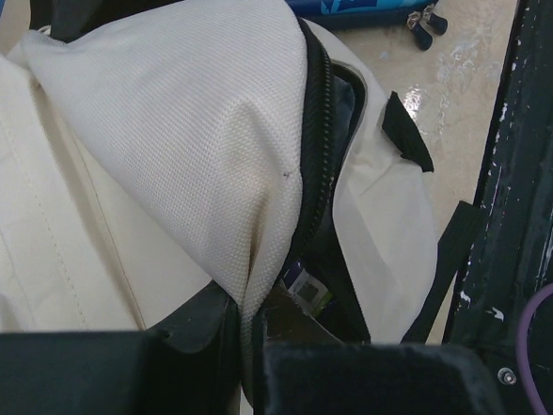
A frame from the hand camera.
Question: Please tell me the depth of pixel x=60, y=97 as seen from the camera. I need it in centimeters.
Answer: Depth: 13.8 centimeters.

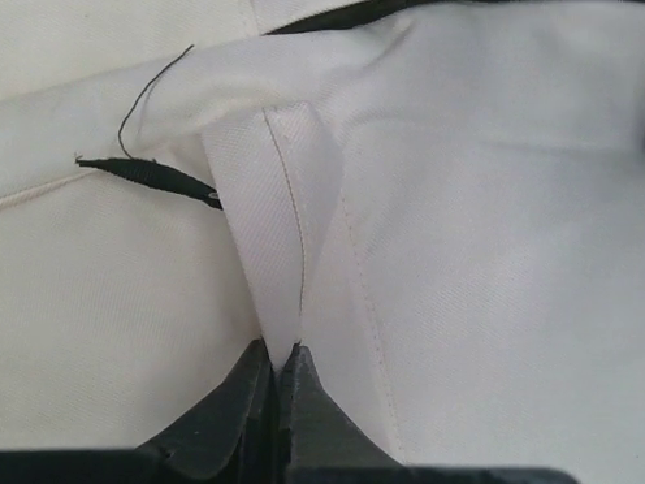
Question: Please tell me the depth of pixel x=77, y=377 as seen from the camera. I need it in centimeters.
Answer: Depth: 16.8 centimeters.

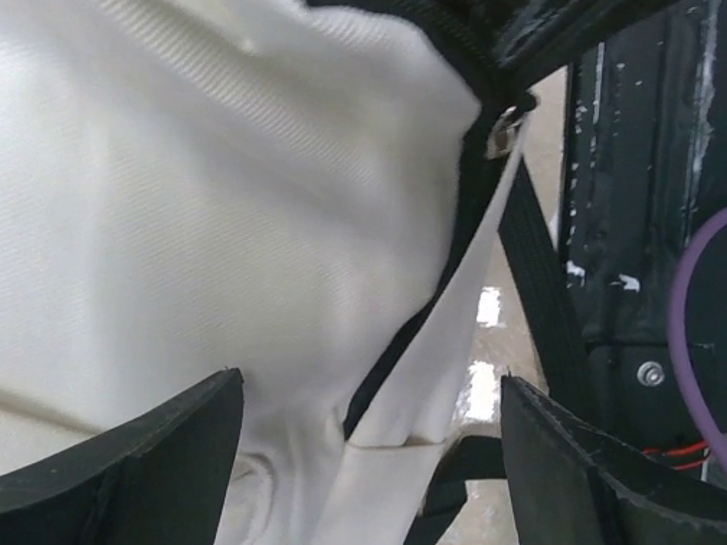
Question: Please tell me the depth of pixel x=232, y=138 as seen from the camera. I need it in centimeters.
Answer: Depth: 14.0 centimeters.

